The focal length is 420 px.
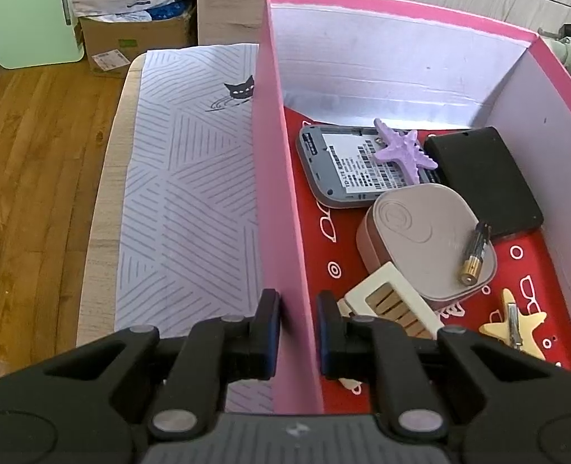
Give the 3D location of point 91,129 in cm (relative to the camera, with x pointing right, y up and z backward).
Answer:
(-61.4, 31.6, -119.7)

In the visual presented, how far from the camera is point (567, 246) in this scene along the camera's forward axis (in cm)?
25.1

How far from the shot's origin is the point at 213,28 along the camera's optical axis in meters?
1.045

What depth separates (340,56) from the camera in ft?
0.888

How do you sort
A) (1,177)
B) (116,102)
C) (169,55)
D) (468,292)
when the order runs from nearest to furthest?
(468,292) → (169,55) → (1,177) → (116,102)

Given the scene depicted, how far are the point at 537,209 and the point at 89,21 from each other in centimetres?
130.7

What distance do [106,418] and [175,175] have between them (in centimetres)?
24.0

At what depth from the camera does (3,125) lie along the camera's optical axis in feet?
3.851

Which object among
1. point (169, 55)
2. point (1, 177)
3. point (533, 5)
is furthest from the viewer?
point (1, 177)

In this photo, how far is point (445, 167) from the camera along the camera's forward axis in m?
0.279

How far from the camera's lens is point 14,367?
0.847m

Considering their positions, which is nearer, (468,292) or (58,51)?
(468,292)

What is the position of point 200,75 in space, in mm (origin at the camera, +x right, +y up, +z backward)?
(-72, 132, -333)

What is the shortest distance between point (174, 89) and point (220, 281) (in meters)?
0.169

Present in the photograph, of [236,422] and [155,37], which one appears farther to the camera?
[155,37]

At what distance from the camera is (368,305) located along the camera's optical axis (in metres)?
0.195

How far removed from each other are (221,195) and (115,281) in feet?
0.298

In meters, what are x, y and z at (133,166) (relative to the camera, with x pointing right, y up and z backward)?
(-0.109, 0.046, -0.284)

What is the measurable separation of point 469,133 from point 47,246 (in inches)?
41.91

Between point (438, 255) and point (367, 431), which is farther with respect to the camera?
point (438, 255)

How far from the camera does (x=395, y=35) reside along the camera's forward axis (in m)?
0.258

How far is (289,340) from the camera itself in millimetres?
144

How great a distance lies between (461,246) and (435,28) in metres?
0.151
